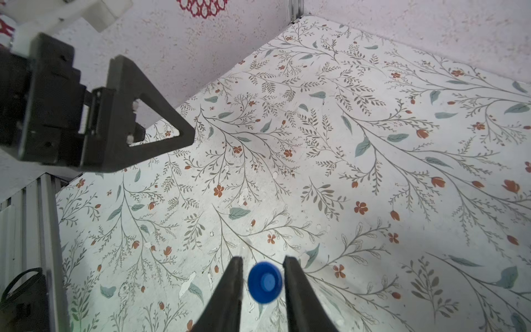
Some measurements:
**Question:** Measure the gap from the fingertips to the blue cap. Report lengths in cm. Format: JSON
**Answer:** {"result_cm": 1.6}

